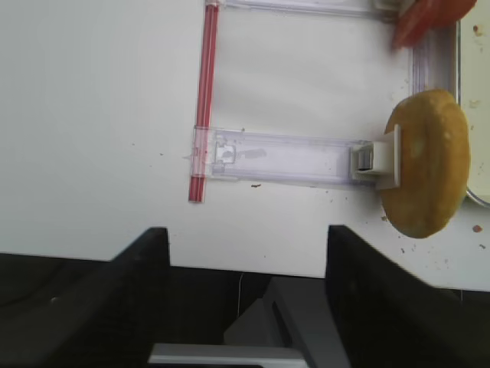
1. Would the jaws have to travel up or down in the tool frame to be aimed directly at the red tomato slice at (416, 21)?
up
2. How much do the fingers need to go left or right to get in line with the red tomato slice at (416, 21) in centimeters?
12 centimetres to the right
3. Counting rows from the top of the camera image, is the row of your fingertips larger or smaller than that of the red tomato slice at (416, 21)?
larger
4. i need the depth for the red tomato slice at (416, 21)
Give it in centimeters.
26 centimetres
